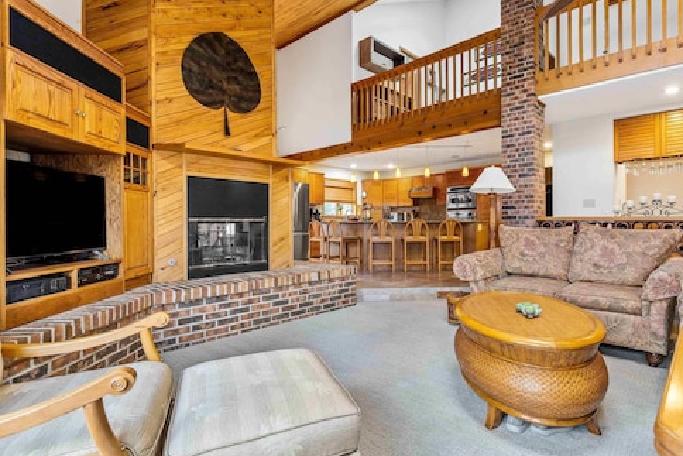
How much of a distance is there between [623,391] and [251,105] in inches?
164

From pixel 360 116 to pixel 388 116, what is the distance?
0.57 meters

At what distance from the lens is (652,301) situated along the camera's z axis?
231 centimetres

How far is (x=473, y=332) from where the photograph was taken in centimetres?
187

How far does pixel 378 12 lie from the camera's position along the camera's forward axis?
23.8 feet

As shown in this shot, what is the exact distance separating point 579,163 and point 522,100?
5.88 feet

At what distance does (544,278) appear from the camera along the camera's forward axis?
323cm

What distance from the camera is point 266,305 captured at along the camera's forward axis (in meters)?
3.65

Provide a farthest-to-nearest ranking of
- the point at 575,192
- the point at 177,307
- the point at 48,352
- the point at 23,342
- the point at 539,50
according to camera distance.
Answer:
1. the point at 575,192
2. the point at 539,50
3. the point at 177,307
4. the point at 23,342
5. the point at 48,352

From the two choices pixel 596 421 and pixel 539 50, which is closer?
pixel 596 421

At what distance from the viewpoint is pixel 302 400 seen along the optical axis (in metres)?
1.21

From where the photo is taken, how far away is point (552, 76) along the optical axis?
3.99m

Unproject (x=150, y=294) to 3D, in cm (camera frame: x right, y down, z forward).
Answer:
(-149, 52, 308)

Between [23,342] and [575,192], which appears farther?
[575,192]

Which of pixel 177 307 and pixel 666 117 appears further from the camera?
pixel 666 117

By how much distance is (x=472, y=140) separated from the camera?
6.38 meters

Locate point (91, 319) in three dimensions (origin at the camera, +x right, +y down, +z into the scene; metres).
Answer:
(-1.52, 0.56, 2.43)

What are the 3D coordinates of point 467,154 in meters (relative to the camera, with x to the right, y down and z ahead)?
(2.79, -1.61, 7.58)

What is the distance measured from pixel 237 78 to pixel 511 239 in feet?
11.2

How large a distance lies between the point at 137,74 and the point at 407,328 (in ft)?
11.4

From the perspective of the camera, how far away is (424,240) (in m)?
6.17

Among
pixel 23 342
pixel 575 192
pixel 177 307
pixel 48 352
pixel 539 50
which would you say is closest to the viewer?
pixel 48 352

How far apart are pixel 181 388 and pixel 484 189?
3.45 metres
